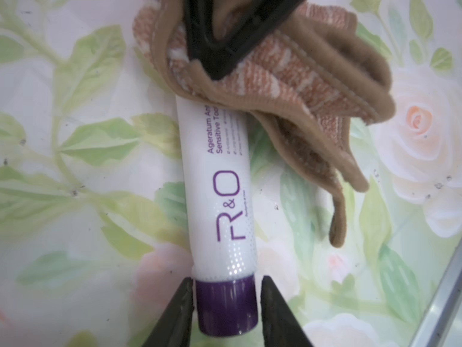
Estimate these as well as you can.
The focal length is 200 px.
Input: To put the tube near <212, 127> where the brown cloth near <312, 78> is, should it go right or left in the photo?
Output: right
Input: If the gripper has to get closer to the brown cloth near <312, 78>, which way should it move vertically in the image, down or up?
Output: up
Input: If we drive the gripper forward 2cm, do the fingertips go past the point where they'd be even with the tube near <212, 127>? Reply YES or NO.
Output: NO
